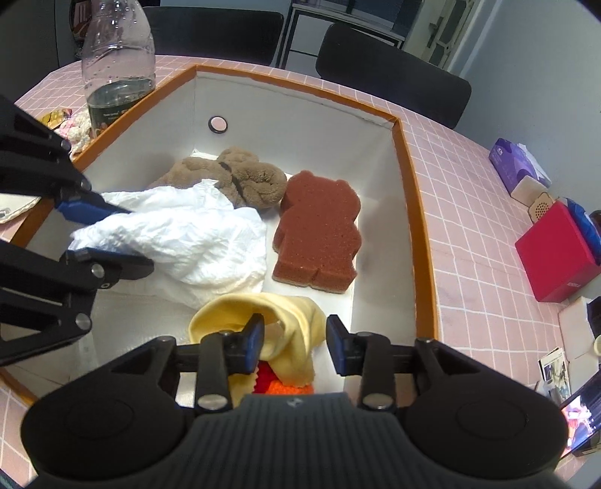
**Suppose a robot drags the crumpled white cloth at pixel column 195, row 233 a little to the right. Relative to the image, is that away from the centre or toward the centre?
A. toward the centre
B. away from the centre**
A.

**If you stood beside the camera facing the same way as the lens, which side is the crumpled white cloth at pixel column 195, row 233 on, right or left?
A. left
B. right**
A.

